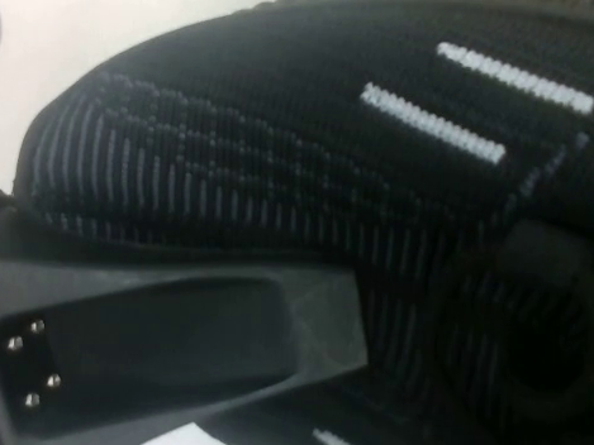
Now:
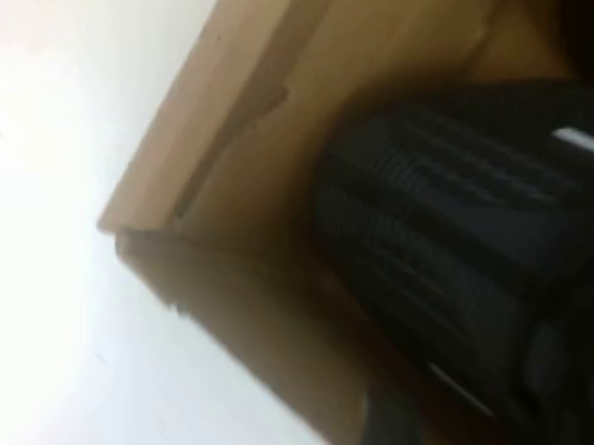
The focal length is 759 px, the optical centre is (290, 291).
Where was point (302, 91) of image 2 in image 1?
out of view
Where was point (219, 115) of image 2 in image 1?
out of view
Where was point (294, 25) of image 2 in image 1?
out of view
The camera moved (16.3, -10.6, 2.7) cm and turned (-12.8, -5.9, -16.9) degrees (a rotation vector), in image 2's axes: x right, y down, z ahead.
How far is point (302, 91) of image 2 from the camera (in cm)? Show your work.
Same point in image 1: out of view, so can't triangulate
Estimated depth ≈ 23.8 cm
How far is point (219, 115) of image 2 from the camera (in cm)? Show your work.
Same point in image 1: out of view, so can't triangulate
Estimated depth ≈ 22.0 cm
